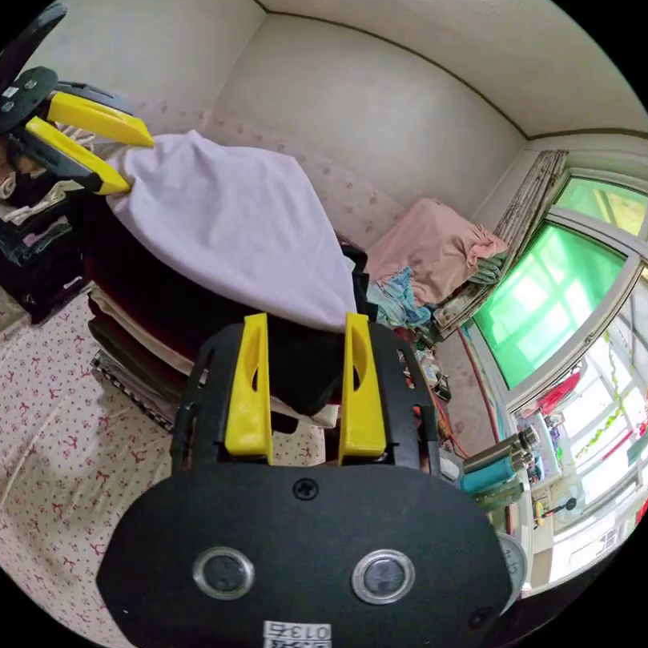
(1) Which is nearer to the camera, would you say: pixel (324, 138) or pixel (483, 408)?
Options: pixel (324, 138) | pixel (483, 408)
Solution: pixel (483, 408)
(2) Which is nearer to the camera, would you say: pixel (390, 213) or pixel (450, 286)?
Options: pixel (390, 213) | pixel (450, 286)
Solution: pixel (450, 286)
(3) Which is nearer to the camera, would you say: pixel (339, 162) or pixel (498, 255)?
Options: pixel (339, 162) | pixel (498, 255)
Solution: pixel (498, 255)
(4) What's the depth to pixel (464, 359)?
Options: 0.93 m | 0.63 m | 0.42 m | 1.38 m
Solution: 1.38 m
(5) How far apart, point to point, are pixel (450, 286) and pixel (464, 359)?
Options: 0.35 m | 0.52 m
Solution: 0.52 m
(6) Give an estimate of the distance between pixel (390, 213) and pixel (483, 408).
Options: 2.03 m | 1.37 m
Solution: 2.03 m
